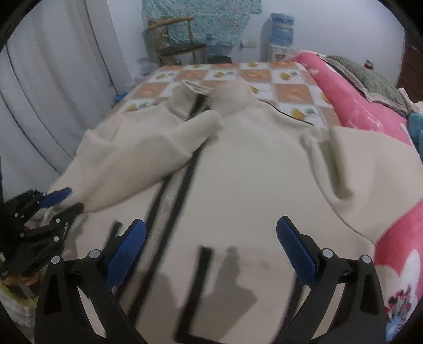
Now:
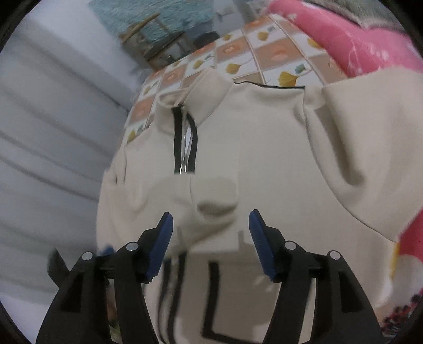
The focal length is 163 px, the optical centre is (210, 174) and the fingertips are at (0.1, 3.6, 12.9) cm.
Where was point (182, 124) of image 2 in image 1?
[197, 112]
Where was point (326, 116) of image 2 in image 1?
[326, 149]
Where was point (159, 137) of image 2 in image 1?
[168, 116]
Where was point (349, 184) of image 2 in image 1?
[339, 198]
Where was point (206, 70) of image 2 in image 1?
[235, 80]
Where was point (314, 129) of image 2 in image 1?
[316, 155]
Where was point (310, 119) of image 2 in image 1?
[313, 147]
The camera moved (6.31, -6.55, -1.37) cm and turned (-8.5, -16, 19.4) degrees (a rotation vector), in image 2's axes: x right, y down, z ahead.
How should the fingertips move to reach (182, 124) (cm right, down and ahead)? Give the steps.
In image 1: (197, 112)
Lens distortion: small
Corrected for the turn = (197, 112) rotated by (8.5, 16, -19.4) degrees = (217, 84)
Parallax in y = 84 - 124 = -40 px
Pixels from centre = 84 - 174 = -90 px
Depth = (focal length * move down - pixels from centre * move ahead) / parallax = (163 * (-6.55) - (-90) * (-1.37)) / (-40) = (-1067.65 - 123.3) / (-40) = -1190.95 / (-40) = 29.8 cm
Right of the camera ≈ -5.4 cm
Down from the camera ≈ -9.7 cm
Offset = (right, down, depth) - fingertips = (-5.4, -9.7, 29.8) - (0.1, 3.6, 12.9) = (-5.5, -13.3, 16.9) cm
Would closing now pinch that exact spot? no
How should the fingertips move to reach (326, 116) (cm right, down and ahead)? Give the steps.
In image 1: (326, 149)
Lens distortion: too large to triangulate
Depth ≈ 15.8 cm
Right of the camera ≈ 14.7 cm
Down from the camera ≈ -7.4 cm
Offset = (right, down, depth) - fingertips = (14.7, -7.4, 15.8) - (0.1, 3.6, 12.9) = (14.6, -11.0, 2.9) cm
Would closing now pinch that exact spot? no
